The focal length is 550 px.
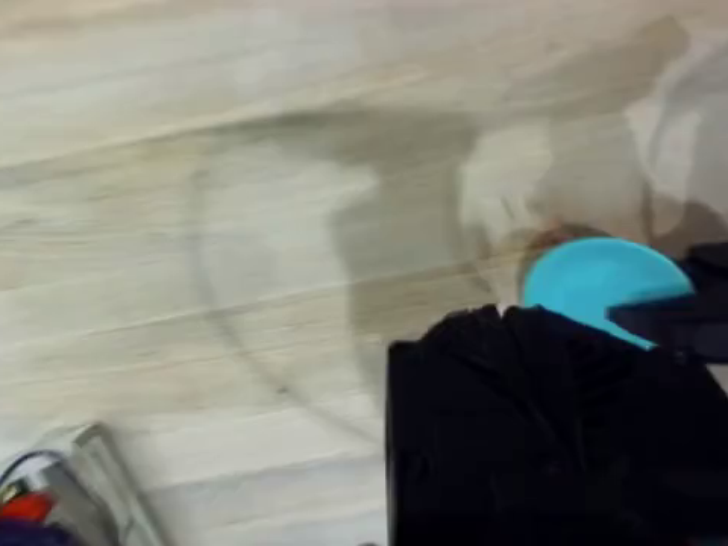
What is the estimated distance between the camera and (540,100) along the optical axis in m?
0.417

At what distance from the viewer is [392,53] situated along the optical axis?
411mm

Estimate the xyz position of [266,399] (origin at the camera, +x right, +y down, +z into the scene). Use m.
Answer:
(-0.079, 0.103, 0.451)

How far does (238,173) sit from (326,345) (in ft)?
0.493

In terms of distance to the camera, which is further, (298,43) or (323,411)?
(323,411)

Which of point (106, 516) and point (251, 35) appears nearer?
point (251, 35)

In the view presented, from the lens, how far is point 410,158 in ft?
1.387

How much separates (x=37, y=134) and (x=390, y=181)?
267mm

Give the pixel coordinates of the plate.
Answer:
(599,281)

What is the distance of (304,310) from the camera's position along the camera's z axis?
0.440m

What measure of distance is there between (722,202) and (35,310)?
21.53 inches

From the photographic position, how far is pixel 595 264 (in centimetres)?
39.2

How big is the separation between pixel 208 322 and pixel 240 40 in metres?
0.215

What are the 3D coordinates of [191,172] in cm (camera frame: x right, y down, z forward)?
(-13.1, -7.7, 42.4)

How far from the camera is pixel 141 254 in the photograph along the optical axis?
43.4cm

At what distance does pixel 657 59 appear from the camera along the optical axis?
41.2cm

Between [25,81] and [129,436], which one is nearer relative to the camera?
[25,81]

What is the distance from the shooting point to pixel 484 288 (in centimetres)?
43.7
